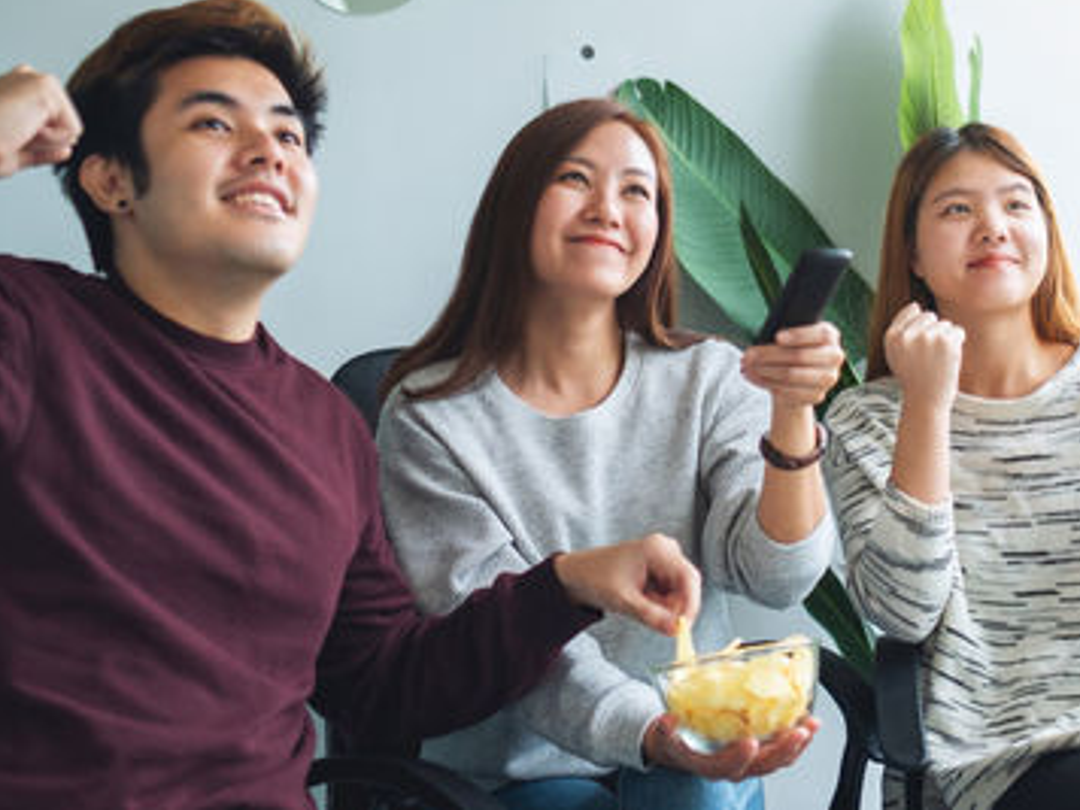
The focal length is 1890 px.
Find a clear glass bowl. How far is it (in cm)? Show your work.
Location: (741, 690)
Edge pixels: (668, 711), (817, 668)
Apparent size = √((817 − 668)² + (711 − 668)²) = 155 px
Real size ≈ 13.2 cm
Depth = focal length × real size ÷ apparent size = 1890 × 13.2 ÷ 155 = 161.0 cm
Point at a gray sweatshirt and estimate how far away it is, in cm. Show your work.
Location: (590, 496)
Edge pixels: (432, 756), (717, 344)
Apparent size = √((717 − 432)² + (756 − 344)²) = 501 px
Real size ≈ 54.3 cm
Depth = focal length × real size ÷ apparent size = 1890 × 54.3 ÷ 501 = 204.8 cm
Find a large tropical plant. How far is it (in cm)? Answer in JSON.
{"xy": [781, 226], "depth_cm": 262.0}
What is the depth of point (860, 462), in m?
2.161
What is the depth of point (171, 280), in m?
1.787
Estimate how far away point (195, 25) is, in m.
1.832
